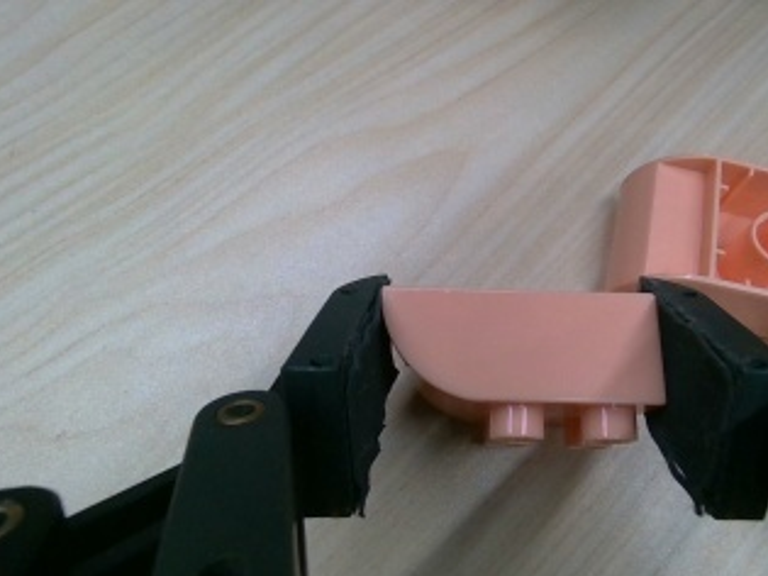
Q: Turning the picture 90 degrees anticlockwise into portrait, which half would hold the peach plastic curved brick at (525, 350), the bottom or top?
a: top
b: bottom
A: a
Q: After a left-right mirror of this image, would the peach plastic curved brick at (525, 350) sit in the right or left half?
a: left
b: right
A: a
